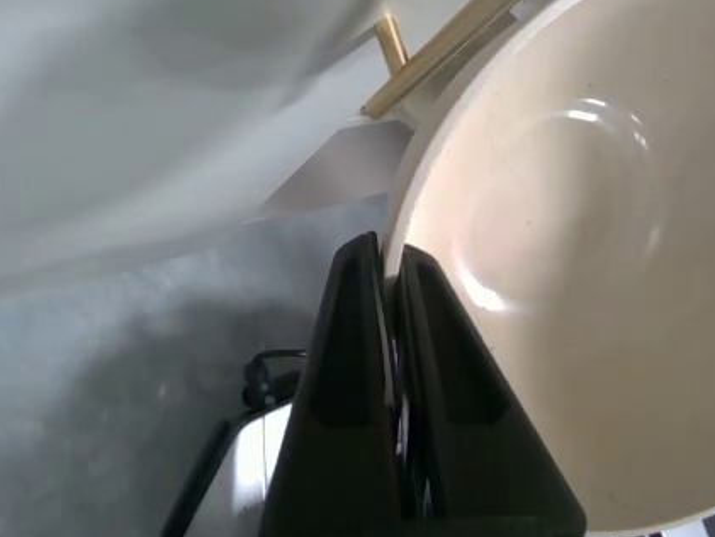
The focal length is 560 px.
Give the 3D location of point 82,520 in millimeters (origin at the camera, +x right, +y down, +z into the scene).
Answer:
(-327, 299, 628)

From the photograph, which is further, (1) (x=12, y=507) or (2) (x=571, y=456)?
(1) (x=12, y=507)

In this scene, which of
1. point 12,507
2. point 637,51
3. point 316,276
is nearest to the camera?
point 637,51

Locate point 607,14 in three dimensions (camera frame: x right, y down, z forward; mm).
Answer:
(60, -61, 135)

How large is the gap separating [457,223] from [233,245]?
635 millimetres

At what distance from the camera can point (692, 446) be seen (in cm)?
17.3

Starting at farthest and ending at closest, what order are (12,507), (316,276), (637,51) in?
(316,276) > (12,507) > (637,51)

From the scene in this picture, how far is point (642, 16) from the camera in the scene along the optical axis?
13.9 centimetres

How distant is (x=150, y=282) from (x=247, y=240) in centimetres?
14.5

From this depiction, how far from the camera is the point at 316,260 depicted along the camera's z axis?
825 mm

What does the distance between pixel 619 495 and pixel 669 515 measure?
0.014 metres

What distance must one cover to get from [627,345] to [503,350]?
0.144ft

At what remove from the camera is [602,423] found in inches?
7.06

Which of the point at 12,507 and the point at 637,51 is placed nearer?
the point at 637,51

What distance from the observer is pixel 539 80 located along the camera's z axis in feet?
0.481

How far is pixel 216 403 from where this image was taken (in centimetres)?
72.6

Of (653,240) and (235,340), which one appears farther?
(235,340)

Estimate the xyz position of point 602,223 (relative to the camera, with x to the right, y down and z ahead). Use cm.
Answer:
(7.8, -1.4, 18.0)

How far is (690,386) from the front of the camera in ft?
0.591

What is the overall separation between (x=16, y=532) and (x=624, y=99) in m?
0.723

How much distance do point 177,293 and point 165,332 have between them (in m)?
0.053

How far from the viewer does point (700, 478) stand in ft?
0.548

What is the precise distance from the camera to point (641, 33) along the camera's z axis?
0.143 metres
